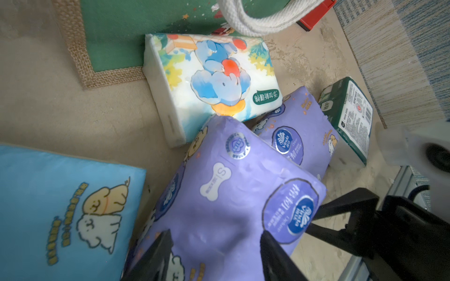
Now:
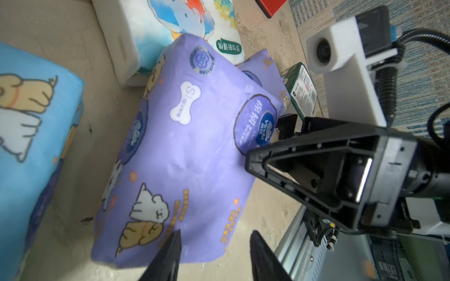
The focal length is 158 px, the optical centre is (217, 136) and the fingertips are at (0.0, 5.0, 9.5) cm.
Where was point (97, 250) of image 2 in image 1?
out of view
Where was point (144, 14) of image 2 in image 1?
[189, 98]
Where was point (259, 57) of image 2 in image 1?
[296, 102]
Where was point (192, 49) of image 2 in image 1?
[229, 134]
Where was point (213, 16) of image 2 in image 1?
[249, 72]
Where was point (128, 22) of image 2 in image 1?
[176, 108]
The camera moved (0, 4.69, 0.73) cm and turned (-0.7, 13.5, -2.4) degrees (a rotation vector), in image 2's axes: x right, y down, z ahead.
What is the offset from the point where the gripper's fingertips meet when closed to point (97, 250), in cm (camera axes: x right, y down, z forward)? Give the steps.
In image 1: out of view, so can't triangulate
Depth by eye ≈ 8.4 cm
Right of the camera ≈ -6.4 cm
Down from the camera ≈ 5.7 cm
Offset = (right, down, depth) − fingertips = (-6.4, 5.7, 8.4) − (0.0, 5.0, 9.5) = (-6.4, 0.7, -1.1) cm
Between the fingers? no
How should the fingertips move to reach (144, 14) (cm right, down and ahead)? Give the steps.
In image 1: (189, 98)
Lens distortion: small
Corrected for the turn = (189, 98) rotated by (0.7, -13.5, 2.4) degrees = (150, 91)
Disparity in y = 91 − 14 = 77 px
Pixels from centre = 91 − 136 = -45 px
Depth = (focal length × move down − pixels from centre × move ahead) / disparity = (158 × 4.69 − (-45) × 0.73) / 77 = (741.02 − (-32.85)) / 77 = 773.87 / 77 = 10.1 cm
Right of the camera ≈ -4.7 cm
Down from the camera ≈ -7.3 cm
Offset = (right, down, depth) − fingertips = (-4.7, -7.3, 10.1) − (0.0, 5.0, 9.5) = (-4.7, -12.3, 0.6) cm
Between the fingers? no
